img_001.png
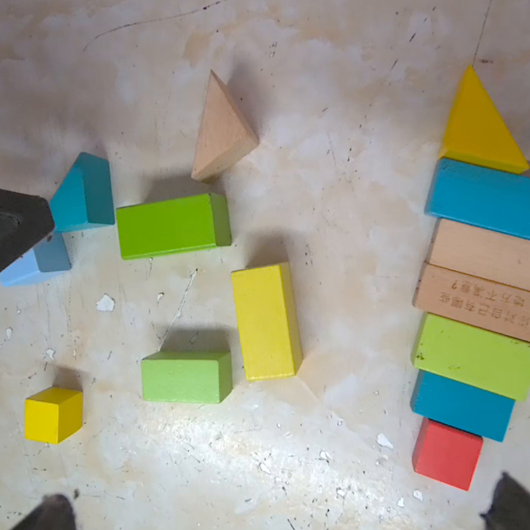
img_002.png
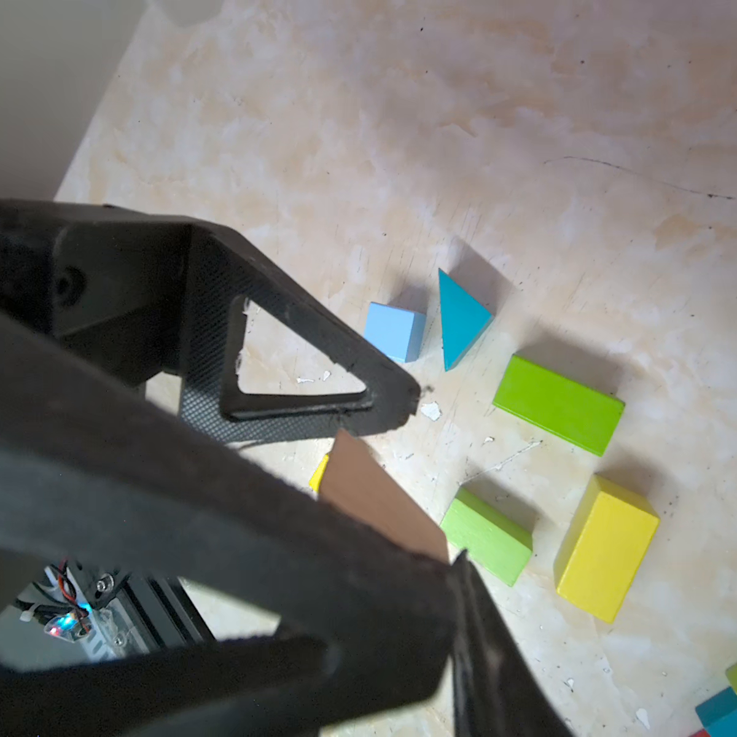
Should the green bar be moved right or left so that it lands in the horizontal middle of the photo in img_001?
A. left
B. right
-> B
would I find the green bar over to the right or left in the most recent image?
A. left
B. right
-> B
